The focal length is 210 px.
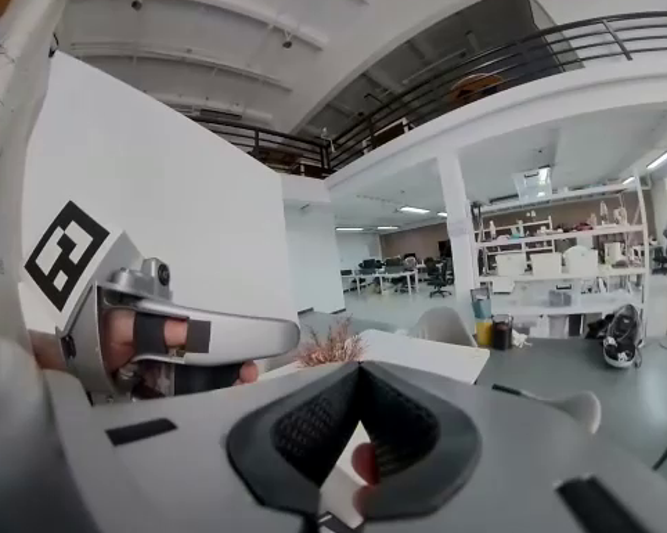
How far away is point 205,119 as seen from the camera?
2.77 metres

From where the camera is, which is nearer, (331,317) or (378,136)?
(378,136)

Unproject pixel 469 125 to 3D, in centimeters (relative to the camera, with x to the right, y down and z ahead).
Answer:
(153.7, -164.0, 182.4)

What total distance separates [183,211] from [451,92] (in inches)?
136.21

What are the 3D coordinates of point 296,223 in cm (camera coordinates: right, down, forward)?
(-89.9, -103.9, 502.2)

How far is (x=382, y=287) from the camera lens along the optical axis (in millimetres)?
6818

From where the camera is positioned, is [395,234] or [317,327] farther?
[395,234]

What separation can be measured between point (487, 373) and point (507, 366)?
0.717ft

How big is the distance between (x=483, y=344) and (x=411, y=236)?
5.73 m

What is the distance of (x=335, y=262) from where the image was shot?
555.8 centimetres

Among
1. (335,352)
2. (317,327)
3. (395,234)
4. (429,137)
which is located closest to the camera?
(335,352)

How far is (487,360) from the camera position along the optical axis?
1623mm

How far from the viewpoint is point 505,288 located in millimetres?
4333

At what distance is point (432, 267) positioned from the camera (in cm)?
662.1

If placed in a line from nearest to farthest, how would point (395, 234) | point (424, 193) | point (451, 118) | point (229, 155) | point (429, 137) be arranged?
point (229, 155)
point (451, 118)
point (429, 137)
point (424, 193)
point (395, 234)

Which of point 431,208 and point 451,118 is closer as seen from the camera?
point 451,118

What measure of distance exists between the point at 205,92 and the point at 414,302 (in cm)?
815.7

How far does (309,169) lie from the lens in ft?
13.76

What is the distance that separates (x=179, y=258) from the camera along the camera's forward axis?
1.23 m

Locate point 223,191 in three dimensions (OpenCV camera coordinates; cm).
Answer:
(-85.0, -56.3, 147.6)

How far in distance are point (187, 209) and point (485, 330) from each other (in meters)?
2.91

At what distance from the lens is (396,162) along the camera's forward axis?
2.73 metres

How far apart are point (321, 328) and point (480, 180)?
446.3 centimetres
